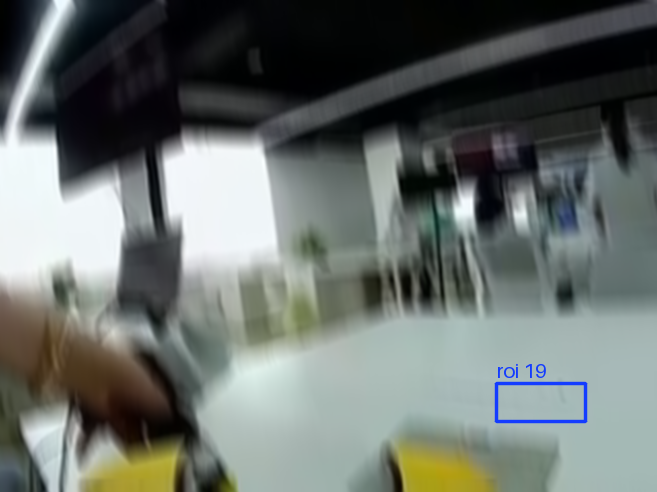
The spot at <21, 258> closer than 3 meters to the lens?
No.
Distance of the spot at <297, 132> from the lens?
5.88 meters.
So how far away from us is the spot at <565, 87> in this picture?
5.02 meters.
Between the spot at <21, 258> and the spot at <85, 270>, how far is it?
0.72 meters.
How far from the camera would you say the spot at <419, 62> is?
4.25 meters.
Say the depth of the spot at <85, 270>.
4.06 meters.
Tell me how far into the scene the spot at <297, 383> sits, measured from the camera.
0.81 meters.
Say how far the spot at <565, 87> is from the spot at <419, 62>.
2.41 meters.
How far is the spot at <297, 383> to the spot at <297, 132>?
5.41 meters.
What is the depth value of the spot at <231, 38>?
3.37 meters.
